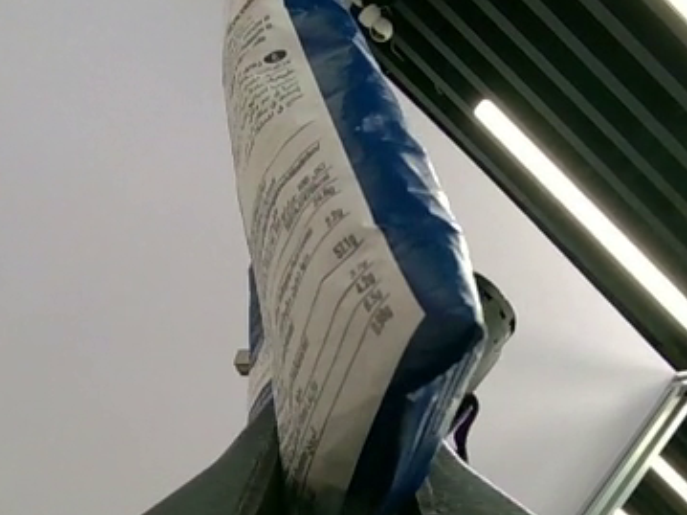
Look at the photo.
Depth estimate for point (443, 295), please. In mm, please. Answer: Around 82 mm.
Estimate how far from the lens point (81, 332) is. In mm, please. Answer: Around 847 mm.
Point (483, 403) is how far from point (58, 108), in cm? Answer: Around 63.5 cm.
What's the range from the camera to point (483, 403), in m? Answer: Around 0.943 m.
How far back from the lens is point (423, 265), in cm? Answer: Around 8.5 cm.
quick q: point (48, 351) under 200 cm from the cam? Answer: Yes.
